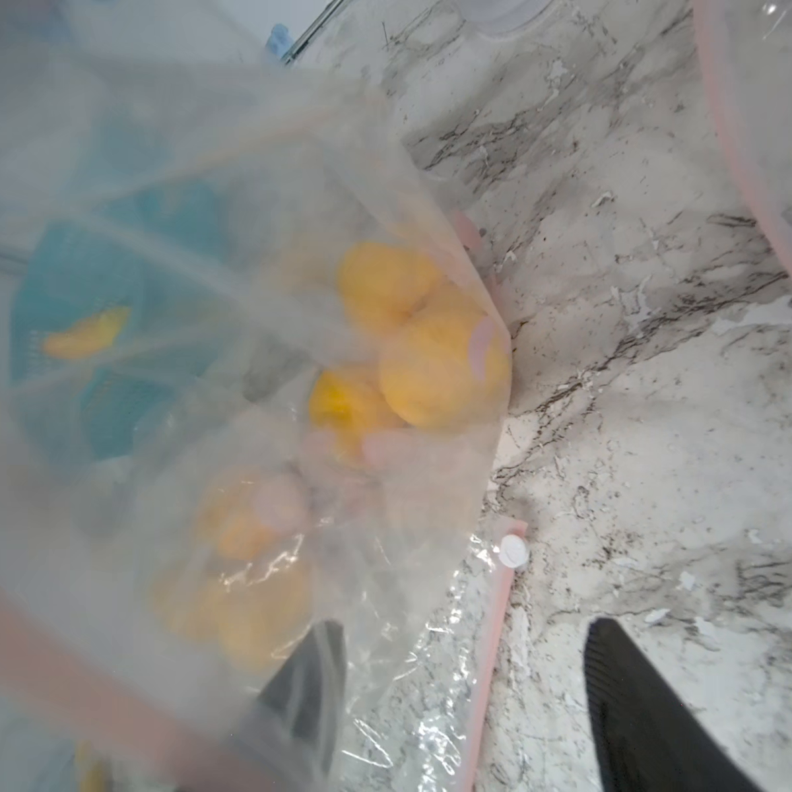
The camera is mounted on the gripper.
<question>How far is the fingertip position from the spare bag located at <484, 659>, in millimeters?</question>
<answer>192 millimeters</answer>
